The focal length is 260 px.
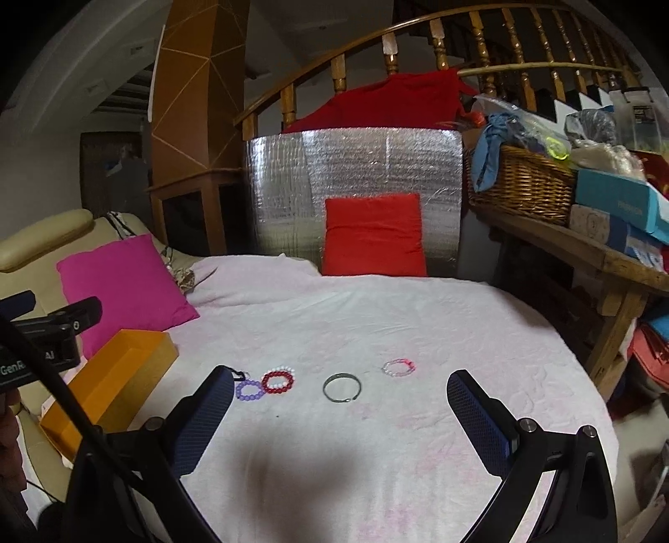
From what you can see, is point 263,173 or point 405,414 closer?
point 405,414

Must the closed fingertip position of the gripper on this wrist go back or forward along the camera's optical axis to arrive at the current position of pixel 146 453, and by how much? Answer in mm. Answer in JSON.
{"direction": "back", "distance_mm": 82}

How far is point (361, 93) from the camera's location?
876 millimetres

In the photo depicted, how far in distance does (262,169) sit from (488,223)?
1.09m

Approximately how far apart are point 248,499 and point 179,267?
887 millimetres

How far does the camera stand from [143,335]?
47.6 cm

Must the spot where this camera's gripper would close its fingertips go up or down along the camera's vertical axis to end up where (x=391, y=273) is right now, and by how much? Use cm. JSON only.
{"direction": "up", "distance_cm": 11.2}

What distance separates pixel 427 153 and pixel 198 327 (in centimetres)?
106.0

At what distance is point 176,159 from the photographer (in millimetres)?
876

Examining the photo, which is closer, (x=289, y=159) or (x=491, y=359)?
(x=491, y=359)

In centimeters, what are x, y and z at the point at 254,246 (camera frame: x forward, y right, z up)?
(124.7, -42.5, 24.5)

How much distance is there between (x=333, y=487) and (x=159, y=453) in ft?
0.91

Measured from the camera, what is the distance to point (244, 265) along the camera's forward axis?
825 millimetres

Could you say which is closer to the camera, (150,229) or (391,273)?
(391,273)

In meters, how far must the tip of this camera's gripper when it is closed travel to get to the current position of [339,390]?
0.30

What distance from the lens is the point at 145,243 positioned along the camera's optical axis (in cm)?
66.4

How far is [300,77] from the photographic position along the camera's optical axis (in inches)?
35.65

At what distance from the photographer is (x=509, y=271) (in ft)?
3.42

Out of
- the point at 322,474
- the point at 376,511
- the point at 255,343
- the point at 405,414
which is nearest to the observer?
the point at 376,511

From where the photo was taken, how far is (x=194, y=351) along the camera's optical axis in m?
0.51

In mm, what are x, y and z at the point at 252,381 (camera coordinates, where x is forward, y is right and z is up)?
(430, -156, -160)

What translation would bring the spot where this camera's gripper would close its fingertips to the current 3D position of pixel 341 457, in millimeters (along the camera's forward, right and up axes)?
(158, 4, -178)

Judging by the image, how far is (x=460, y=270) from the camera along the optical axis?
3.712 feet

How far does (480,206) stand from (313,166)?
712mm

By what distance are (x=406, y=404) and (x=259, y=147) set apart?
1.17 m

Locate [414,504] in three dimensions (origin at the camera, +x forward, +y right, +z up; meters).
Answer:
(0.215, 0.090, -0.246)

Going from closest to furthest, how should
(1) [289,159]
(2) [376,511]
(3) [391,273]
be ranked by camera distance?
(2) [376,511] → (3) [391,273] → (1) [289,159]
